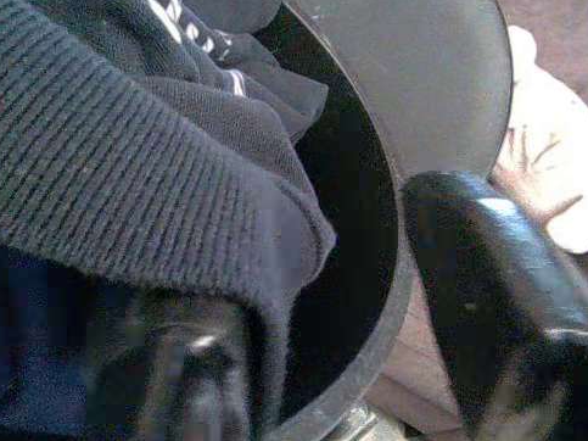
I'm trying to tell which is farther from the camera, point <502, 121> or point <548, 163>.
point <548, 163>
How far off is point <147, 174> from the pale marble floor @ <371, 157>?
pale marble floor not found
